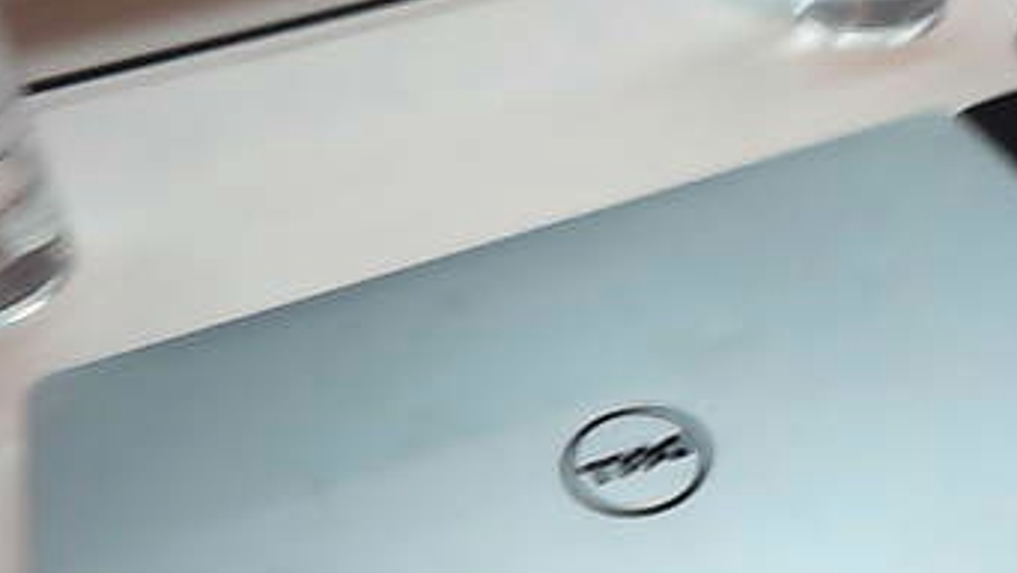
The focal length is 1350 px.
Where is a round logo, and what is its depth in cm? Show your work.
Position in the image: (633, 461)
Opposite edges: (562, 461), (711, 461)
Size in the image = 711 - 562 = 149 px
Real size ~ 4.1 cm
Distance = focal length * real size / size in the image = 1350 * 4.1 / 149 = 37.1 cm
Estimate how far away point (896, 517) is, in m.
0.347
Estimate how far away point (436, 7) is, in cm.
63.0
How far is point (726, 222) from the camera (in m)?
0.446
